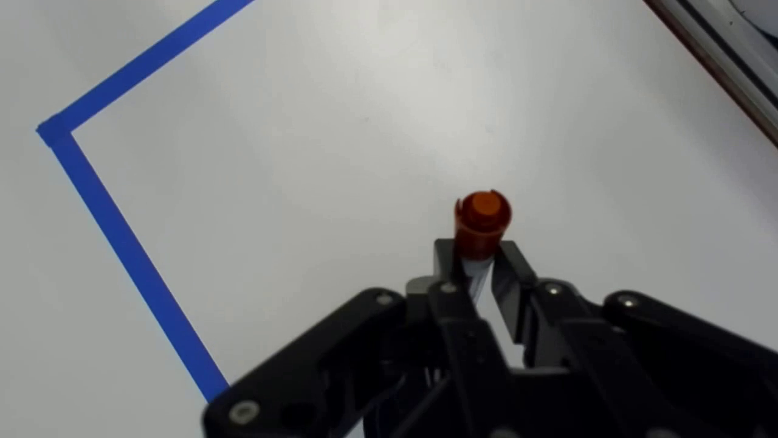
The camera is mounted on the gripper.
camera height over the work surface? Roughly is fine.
about 391 mm
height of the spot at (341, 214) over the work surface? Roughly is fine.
about 0 mm
